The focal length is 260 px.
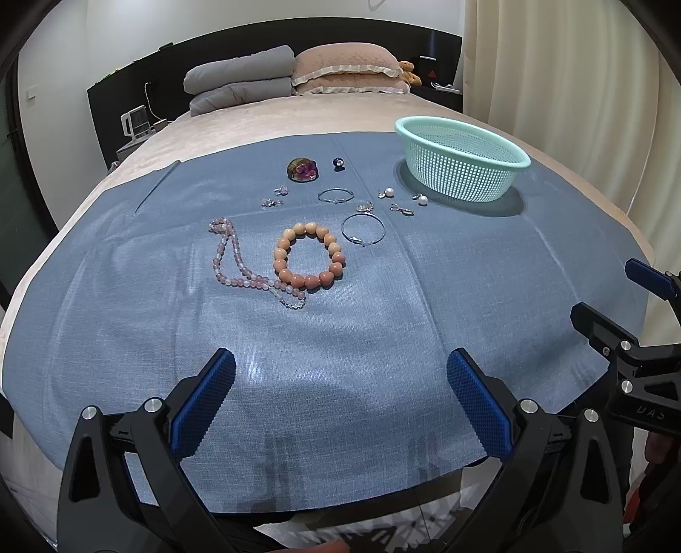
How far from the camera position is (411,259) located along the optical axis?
232 millimetres

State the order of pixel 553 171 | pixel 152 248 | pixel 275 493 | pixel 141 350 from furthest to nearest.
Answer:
pixel 553 171
pixel 152 248
pixel 141 350
pixel 275 493

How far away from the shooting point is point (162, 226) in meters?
0.280

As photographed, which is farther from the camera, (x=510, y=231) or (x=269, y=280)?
(x=510, y=231)

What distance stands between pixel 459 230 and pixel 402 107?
77.9 centimetres

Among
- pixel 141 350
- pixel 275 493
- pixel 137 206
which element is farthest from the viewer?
pixel 137 206

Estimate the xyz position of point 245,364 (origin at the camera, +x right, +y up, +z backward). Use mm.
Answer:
(-68, -65, -175)

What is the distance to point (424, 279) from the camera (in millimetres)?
218

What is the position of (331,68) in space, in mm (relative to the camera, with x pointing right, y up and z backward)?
(-40, 1144, -1112)

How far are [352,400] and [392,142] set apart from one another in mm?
465

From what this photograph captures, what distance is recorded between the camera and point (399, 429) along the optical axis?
16.1 cm

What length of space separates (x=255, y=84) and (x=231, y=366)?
58.22 inches

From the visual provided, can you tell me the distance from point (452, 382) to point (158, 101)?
210.7cm

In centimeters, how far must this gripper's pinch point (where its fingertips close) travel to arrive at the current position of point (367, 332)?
6.5

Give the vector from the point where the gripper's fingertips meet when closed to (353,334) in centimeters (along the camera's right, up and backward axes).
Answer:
(1.1, -0.9, -6.0)

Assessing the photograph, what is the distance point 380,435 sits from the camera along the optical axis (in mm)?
160

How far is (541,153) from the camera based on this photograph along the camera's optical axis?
57.9 centimetres

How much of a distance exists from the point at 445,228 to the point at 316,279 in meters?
0.152

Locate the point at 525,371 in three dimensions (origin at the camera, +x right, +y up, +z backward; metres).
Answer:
(0.166, -0.085, -0.178)

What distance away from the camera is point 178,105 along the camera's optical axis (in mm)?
1263

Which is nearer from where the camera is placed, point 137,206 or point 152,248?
point 152,248

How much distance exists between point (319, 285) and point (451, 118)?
2.873ft

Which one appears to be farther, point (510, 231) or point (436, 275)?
point (510, 231)

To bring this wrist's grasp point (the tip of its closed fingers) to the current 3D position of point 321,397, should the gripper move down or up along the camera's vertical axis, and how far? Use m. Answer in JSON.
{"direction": "down", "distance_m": 0.050}

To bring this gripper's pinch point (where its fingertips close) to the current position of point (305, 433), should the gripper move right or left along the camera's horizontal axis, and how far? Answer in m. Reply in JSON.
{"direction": "left", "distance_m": 0.023}

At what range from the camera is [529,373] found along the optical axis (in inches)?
6.98

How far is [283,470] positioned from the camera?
5.83 inches
